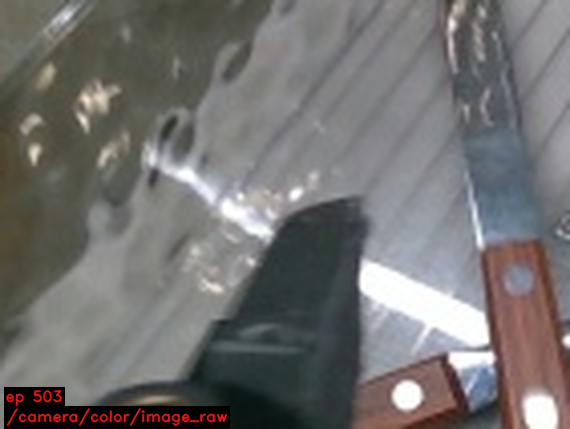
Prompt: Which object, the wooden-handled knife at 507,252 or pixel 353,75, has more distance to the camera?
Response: Pixel 353,75 is the farther one.

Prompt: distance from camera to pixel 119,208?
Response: About 185 mm from the camera.

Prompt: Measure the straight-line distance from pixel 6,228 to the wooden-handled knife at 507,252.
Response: Somewhere around 94 mm.

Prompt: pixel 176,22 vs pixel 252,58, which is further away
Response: That would be pixel 252,58.

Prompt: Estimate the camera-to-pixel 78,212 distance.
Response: Depth: 175 mm.

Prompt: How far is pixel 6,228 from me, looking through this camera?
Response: Close to 162 mm.

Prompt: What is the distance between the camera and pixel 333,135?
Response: That's 215 mm.

